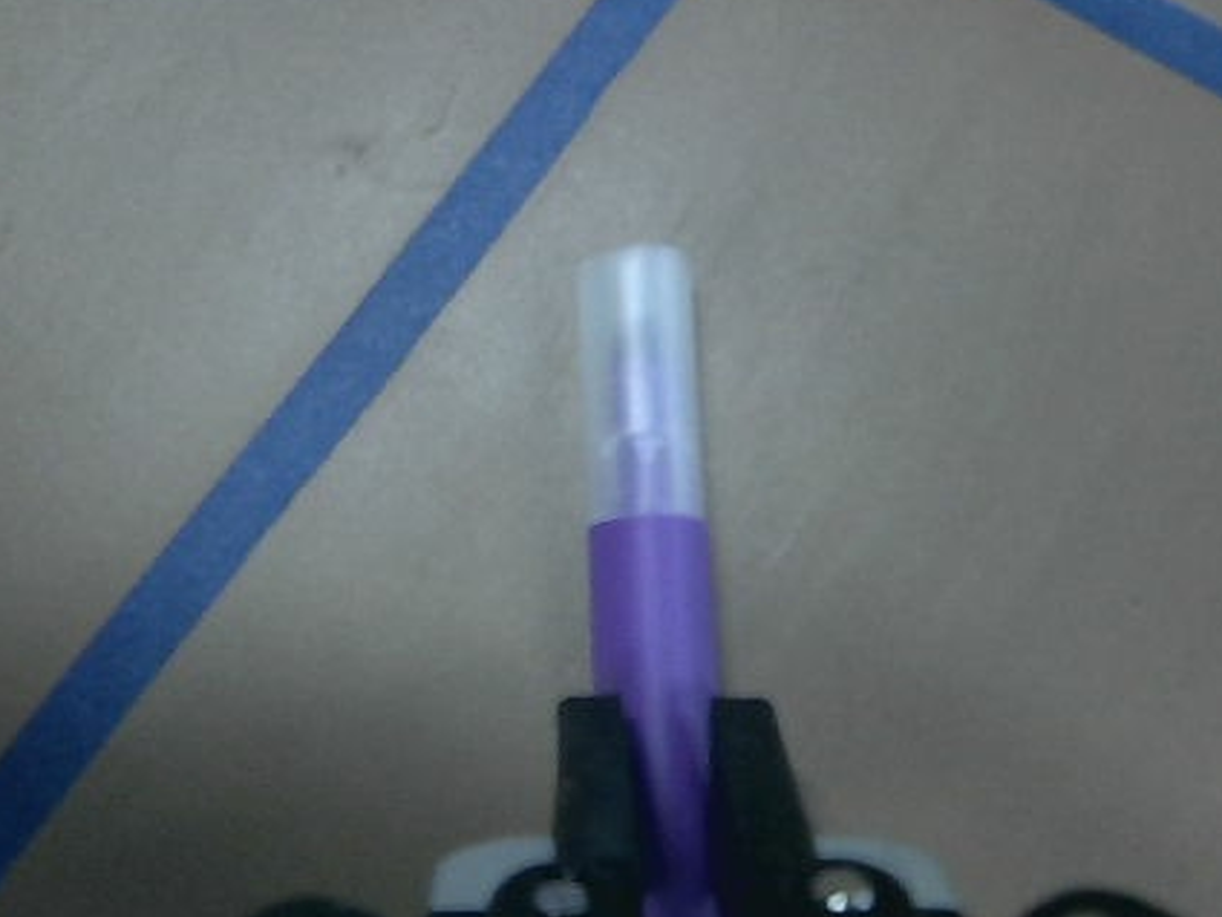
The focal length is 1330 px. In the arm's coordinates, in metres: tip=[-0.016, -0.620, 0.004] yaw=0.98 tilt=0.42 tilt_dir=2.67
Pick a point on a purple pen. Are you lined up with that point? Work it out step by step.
Purple pen: at (649, 540)
Where the gripper would land: (679, 762)
Gap right in the picture ≈ -0.003 m
Gap up in the picture ≈ 0.026 m
Picture right, in the arm's axes = (cos(yaw), sin(yaw)) = (cos(0.98), sin(0.98)) = (0.557, 0.830)
Picture up, in the arm's axes = (-sin(yaw), cos(yaw)) = (-0.830, 0.557)
Move = gap right * picture right + gap up * picture up = -0.003 * (0.557, 0.830) + 0.026 * (-0.830, 0.557) = (-0.023, 0.012) m
Target = tip + move = (-0.016, -0.620) + (-0.023, 0.012) = (-0.039, -0.608) m
Distance to move = sqrt((-0.023)^2 + 0.012^2) = 0.026 m
Lined up (within 0.02 m)? 0.026 >= 0.02, so no
